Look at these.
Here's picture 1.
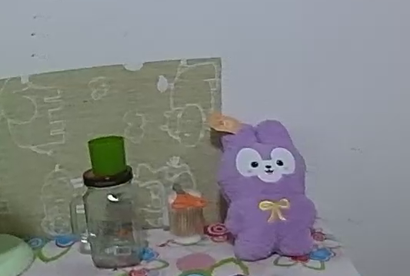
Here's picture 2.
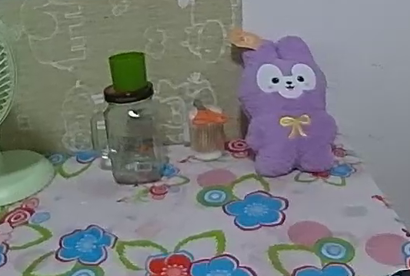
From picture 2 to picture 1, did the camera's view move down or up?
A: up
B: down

A

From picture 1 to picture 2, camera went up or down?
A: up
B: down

B

